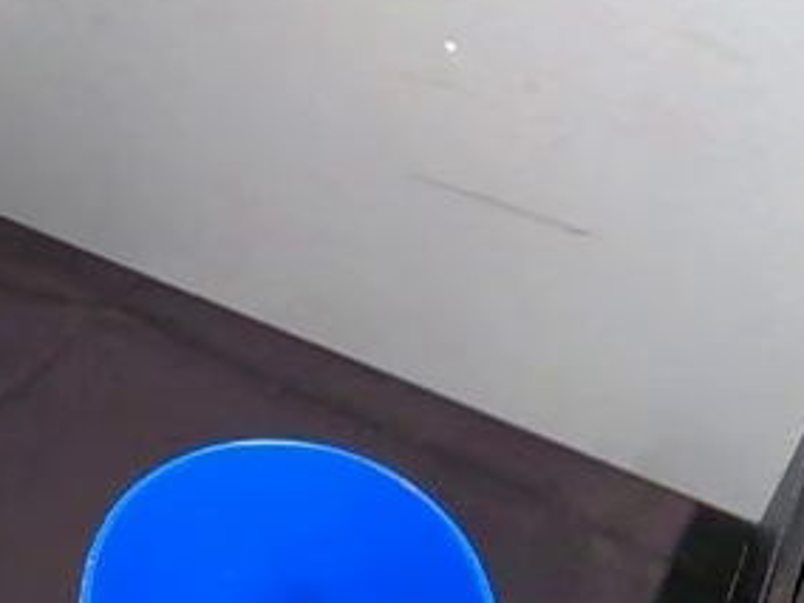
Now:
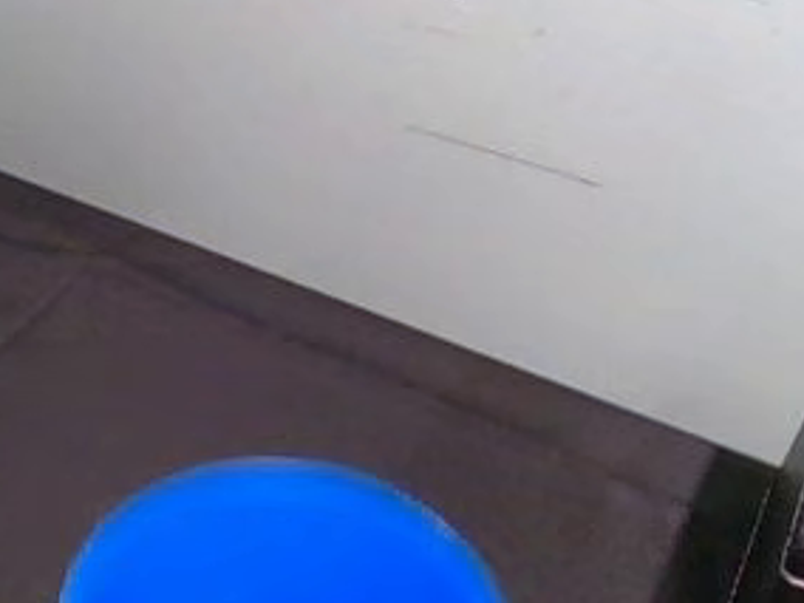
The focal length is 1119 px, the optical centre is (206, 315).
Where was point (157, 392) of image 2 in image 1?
[156, 442]
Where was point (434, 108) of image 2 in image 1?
[429, 157]
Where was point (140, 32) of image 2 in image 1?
[142, 75]
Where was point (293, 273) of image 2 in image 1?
[288, 312]
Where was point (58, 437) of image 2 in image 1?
[60, 486]
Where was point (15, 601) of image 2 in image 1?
out of view
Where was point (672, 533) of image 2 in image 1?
[652, 589]
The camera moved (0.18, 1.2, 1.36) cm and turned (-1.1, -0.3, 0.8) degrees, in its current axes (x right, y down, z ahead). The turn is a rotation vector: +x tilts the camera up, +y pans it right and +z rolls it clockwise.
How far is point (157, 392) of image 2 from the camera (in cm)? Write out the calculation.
Same point in image 1: (156, 442)
Lens distortion: small
With the camera's turn undone = (156, 442) rotated by (1.1, 0.3, -0.8) degrees = (164, 421)
Disparity in y = 421 − 392 = 29 px
Pixels from centre = 421 − 315 = 106 px
Depth = (focal length × move down − pixels from centre × move ahead) ÷ disparity = (1119 × 1.2 − 106 × 1.36) ÷ 29 = (1342.8 − 144.16) ÷ 29 = 1198.64 ÷ 29 = 41.3 cm
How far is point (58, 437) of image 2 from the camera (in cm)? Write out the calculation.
Same point in image 1: (60, 486)
Lens distortion: small
With the camera's turn undone = (60, 486) rotated by (1.1, 0.3, -0.8) degrees = (69, 466)
Disparity in y = 466 − 437 = 29 px
Pixels from centre = 466 − 315 = 151 px
Depth = (focal length × move down − pixels from centre × move ahead) ÷ disparity = (1119 × 1.2 − 151 × 1.36) ÷ 29 = (1342.8 − 205.36) ÷ 29 = 1137.44 ÷ 29 = 39.2 cm
